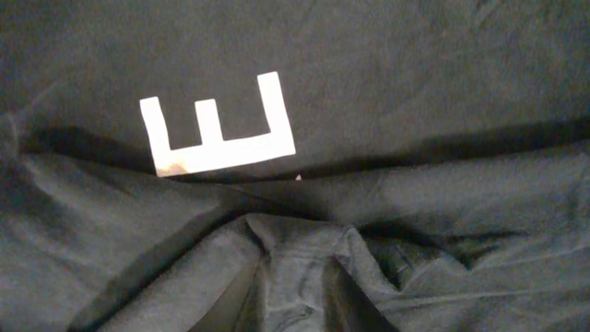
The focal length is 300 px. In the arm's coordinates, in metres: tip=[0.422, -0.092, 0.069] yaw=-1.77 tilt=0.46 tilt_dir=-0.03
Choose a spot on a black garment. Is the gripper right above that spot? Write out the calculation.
Black garment: at (425, 236)
Spot straight below the gripper: (303, 232)
Offset right in the image: about 0.066 m
Offset up in the image: about -0.004 m
Image right, in the arm's axes = (cos(yaw), sin(yaw)) = (cos(-1.77), sin(-1.77)) = (-0.198, -0.980)
Image up, in the arm's axes = (-sin(yaw), cos(yaw)) = (0.980, -0.198)
Move = offset right * image right + offset up * image up = 0.066 * (-0.198, -0.980) + (-0.004) * (0.980, -0.198) = (-0.017, -0.064) m
New position = tip + move = (0.422, -0.092) + (-0.017, -0.064) = (0.405, -0.156) m
Distance to move = sqrt((-0.017)^2 + (-0.064)^2) = 0.066 m
Lined up (within 0.02 m)? 0.066 >= 0.02, so no
